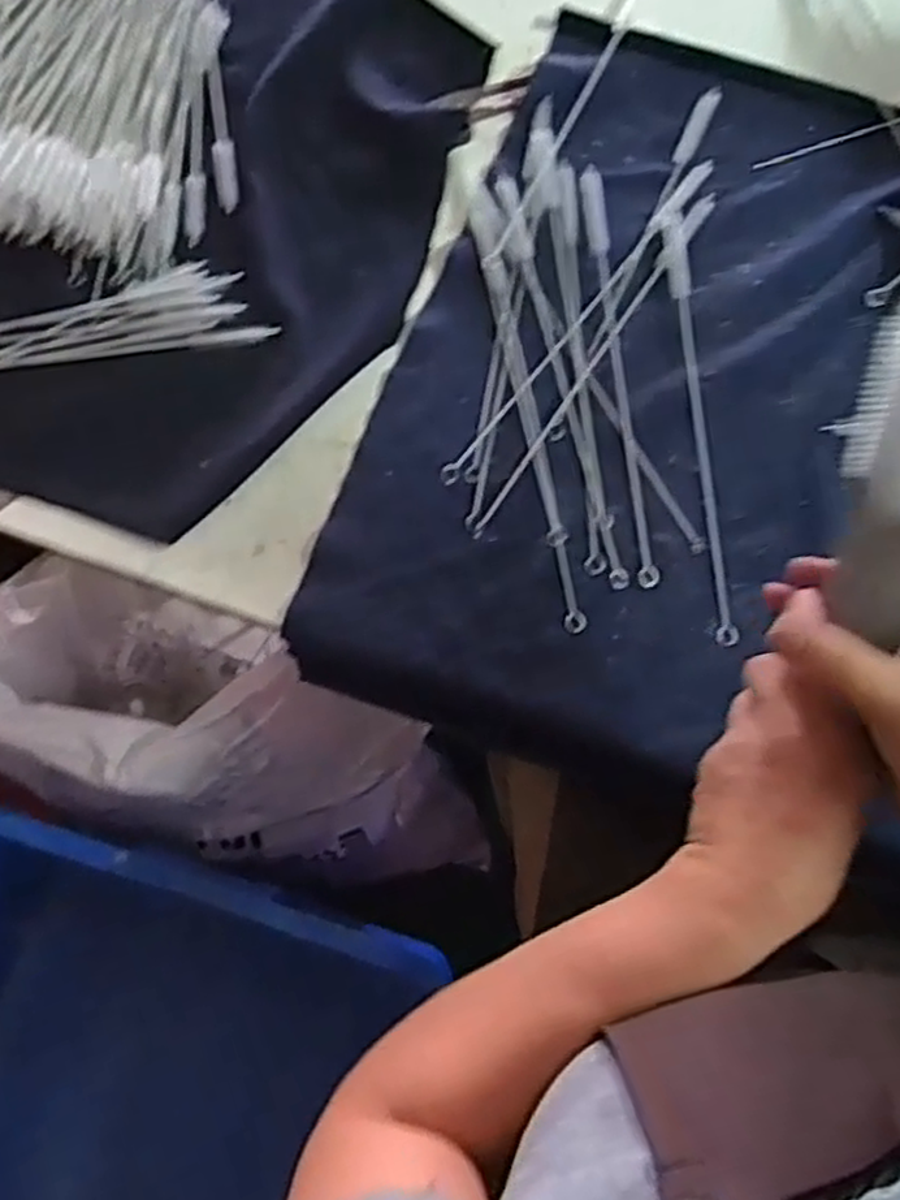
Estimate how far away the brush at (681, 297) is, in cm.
57.9
